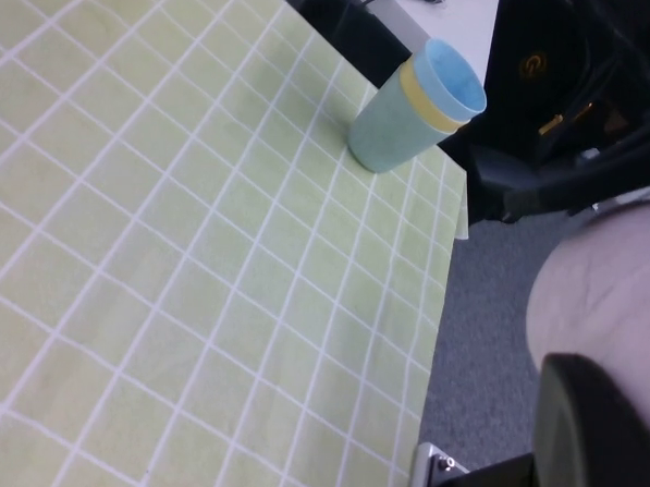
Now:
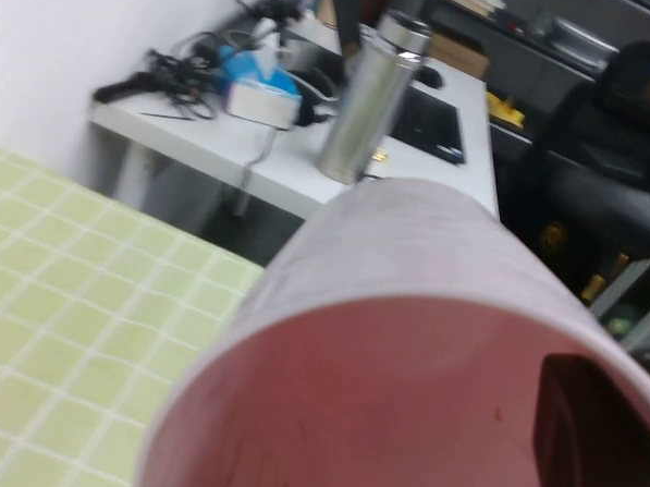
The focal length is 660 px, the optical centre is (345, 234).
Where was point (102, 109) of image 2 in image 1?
out of view
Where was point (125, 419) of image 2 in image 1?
[162, 74]
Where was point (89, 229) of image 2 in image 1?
out of view
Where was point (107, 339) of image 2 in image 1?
out of view
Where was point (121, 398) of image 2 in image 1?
[159, 53]
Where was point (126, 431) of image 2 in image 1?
[163, 85]
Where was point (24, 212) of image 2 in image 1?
out of view
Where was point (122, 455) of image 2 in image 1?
[158, 105]
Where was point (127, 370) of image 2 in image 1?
[166, 30]
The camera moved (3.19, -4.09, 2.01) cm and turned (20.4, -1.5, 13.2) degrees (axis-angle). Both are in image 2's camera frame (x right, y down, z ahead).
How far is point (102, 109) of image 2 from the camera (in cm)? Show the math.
Same point in image 1: out of view, so can't triangulate
Depth ≈ 81.3 cm
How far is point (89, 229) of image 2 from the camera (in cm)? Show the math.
Same point in image 1: out of view, so can't triangulate
Depth ≈ 63.7 cm
